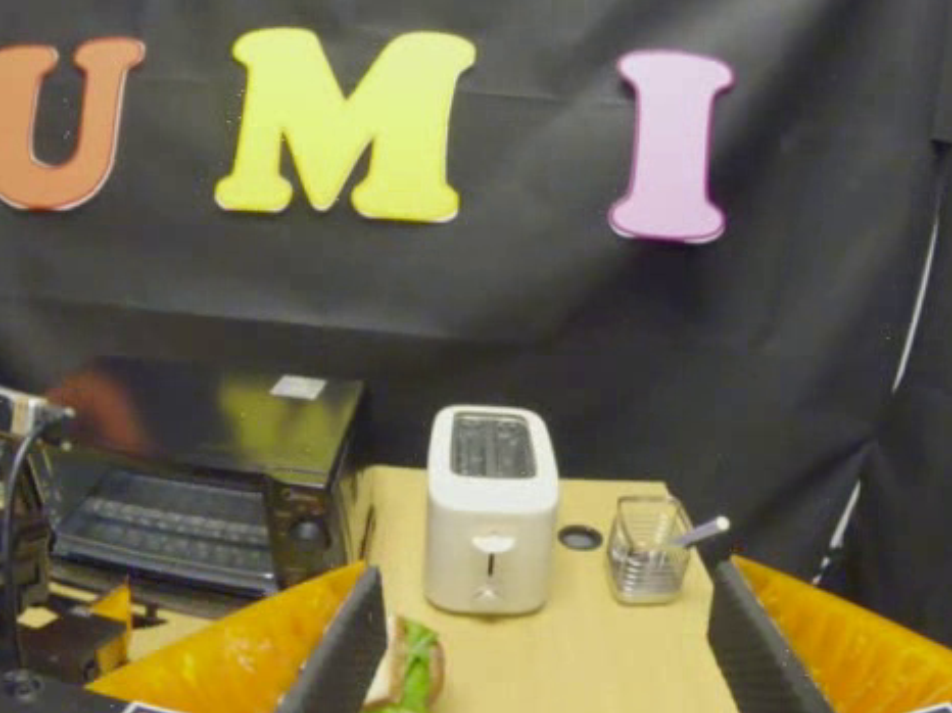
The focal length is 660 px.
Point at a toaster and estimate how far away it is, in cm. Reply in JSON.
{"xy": [489, 507], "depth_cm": 56.3}
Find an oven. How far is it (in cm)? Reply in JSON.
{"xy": [213, 470], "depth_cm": 49.0}
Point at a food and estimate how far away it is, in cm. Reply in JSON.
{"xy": [405, 675], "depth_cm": 41.7}
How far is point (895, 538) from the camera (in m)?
0.924
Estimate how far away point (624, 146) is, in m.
0.899
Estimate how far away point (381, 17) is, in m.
0.841
